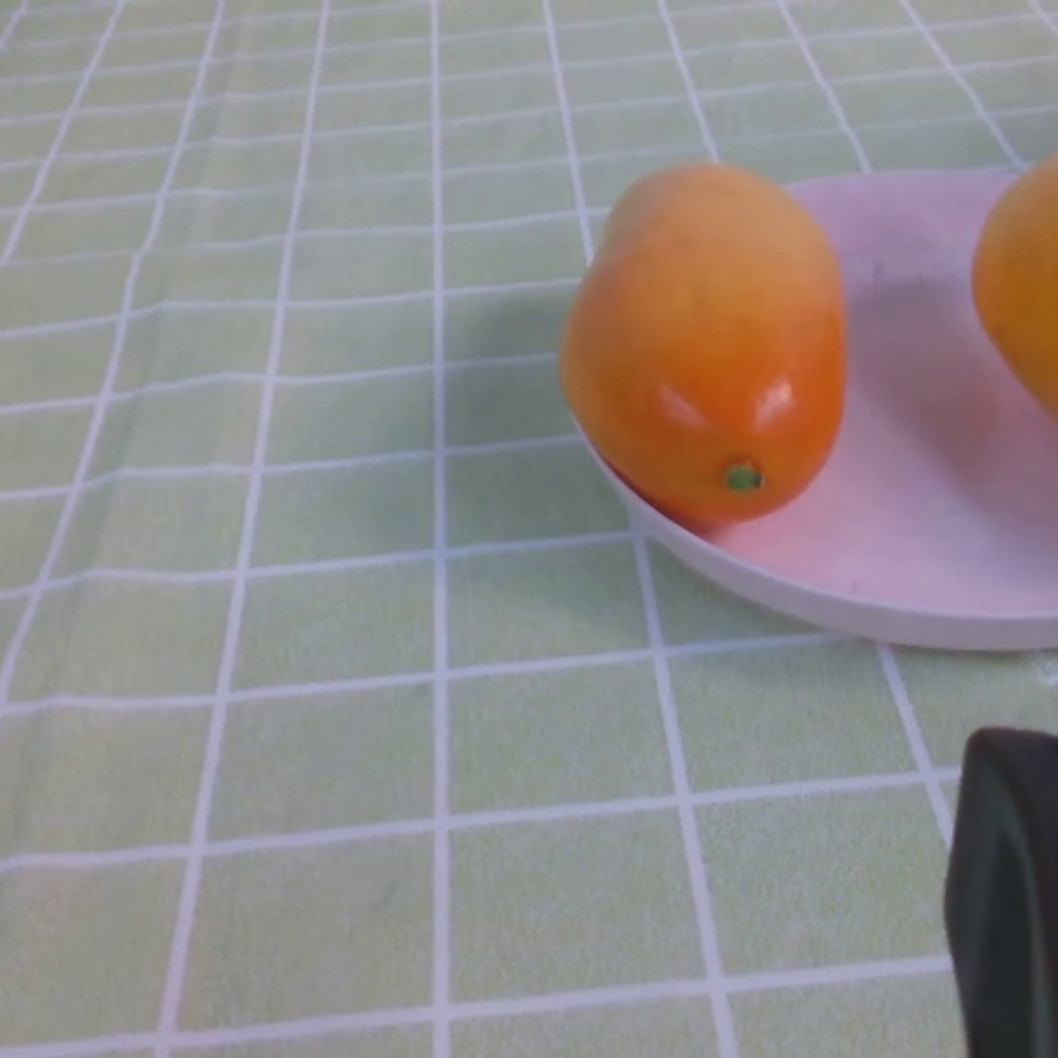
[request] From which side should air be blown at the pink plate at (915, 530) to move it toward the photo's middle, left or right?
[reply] Right.
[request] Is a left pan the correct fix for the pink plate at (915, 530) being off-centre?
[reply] No.
